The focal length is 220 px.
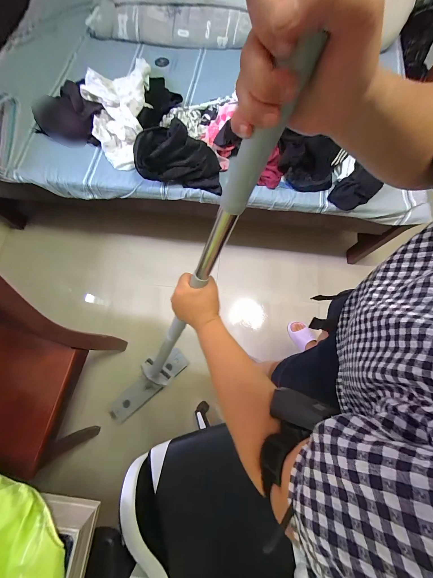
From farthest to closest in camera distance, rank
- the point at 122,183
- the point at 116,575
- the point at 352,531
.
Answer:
the point at 122,183, the point at 116,575, the point at 352,531

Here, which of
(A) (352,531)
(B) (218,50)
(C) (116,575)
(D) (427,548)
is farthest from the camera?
(B) (218,50)

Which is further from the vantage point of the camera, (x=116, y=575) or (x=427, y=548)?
(x=116, y=575)

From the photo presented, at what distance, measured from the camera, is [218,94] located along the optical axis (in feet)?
4.579

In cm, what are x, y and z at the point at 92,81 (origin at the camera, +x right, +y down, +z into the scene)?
(-52.3, -87.3, 92.2)

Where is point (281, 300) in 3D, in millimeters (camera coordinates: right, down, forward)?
(371, 67, 1251)

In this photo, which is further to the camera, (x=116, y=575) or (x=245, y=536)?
(x=245, y=536)

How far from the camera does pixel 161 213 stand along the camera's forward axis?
1056mm

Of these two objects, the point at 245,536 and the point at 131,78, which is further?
the point at 131,78

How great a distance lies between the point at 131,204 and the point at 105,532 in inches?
42.90

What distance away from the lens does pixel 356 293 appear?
0.315m

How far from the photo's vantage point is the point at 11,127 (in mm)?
977

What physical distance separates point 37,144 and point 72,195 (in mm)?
264

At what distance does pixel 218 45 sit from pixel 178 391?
5.539ft

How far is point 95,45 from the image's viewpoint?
44.46 inches

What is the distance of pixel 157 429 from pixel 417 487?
1.174 meters

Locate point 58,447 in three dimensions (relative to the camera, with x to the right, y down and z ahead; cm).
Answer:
(-59.6, 59.6, 82.4)

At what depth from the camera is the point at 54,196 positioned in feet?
3.343

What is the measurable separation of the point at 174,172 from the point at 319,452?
3.048 ft

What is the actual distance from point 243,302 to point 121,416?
2.745 ft

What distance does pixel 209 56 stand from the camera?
43.15 inches

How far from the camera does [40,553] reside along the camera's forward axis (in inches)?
13.72

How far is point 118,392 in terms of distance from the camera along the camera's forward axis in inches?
48.79
